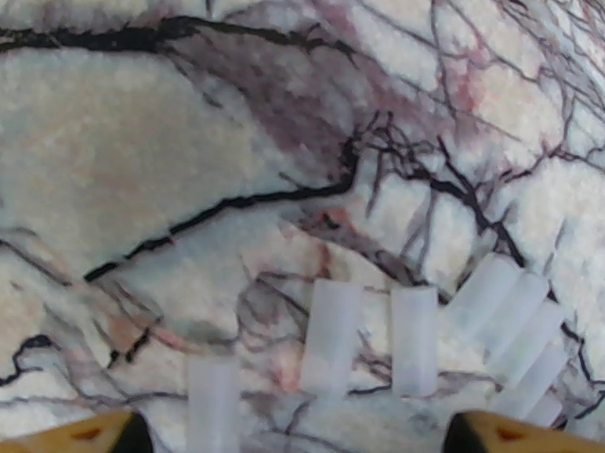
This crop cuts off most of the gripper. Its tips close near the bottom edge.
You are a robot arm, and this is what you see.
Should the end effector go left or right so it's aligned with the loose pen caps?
right

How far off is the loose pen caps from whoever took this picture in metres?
0.171 meters

